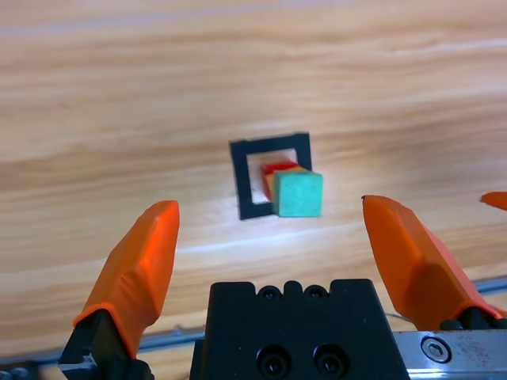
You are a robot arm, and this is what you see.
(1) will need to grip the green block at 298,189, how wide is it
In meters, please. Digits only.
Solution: 0.05
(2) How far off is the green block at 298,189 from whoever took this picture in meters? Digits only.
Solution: 0.30
